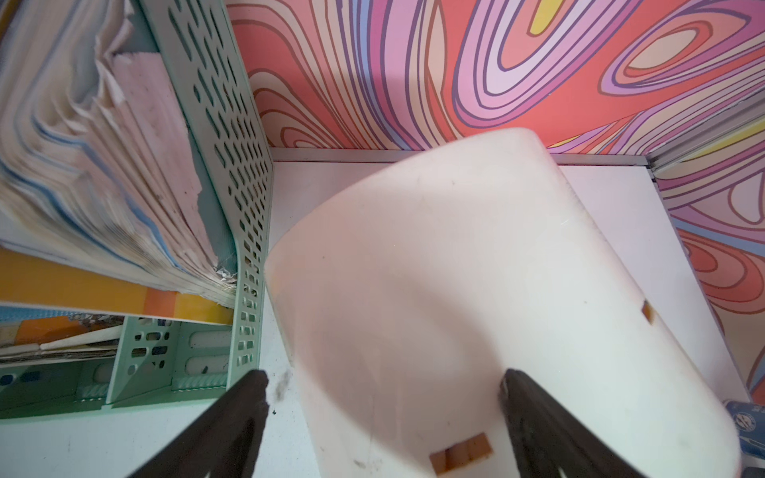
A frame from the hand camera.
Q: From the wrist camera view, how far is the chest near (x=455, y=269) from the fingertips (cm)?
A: 4.9
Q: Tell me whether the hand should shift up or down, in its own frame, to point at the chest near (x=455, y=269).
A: up
